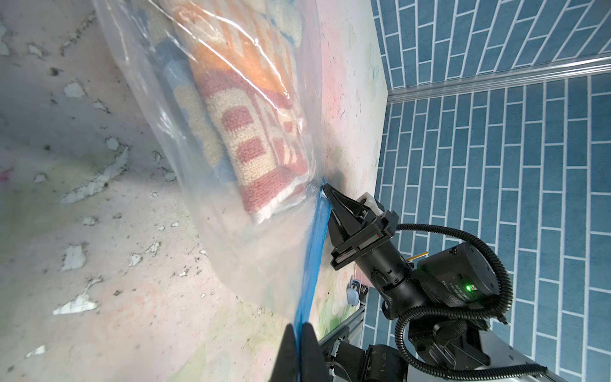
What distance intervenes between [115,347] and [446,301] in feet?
0.980

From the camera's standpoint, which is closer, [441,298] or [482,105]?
[441,298]

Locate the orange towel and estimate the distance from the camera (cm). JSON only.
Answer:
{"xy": [252, 132], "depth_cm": 17.8}

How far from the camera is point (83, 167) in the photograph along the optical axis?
0.108 meters

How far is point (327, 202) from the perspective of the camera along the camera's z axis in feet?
0.953

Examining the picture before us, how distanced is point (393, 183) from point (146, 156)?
31.58 inches

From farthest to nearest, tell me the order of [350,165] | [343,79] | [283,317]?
[350,165]
[343,79]
[283,317]

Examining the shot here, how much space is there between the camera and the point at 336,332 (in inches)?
19.12

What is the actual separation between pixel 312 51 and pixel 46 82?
264mm

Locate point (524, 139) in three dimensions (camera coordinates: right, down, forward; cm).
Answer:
(65.4, -17.6, 61.9)

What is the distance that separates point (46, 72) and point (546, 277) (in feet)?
2.973

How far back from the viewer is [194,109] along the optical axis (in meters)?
0.148

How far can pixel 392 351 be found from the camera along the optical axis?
41.0 cm

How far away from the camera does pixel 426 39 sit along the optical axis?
0.605m

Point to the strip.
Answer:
[314, 258]

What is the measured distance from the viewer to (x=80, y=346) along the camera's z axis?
11.3cm

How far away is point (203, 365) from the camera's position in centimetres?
18.6

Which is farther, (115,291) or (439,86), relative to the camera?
(439,86)

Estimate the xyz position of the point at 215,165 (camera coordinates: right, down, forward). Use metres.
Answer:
(-0.066, -0.029, 0.169)
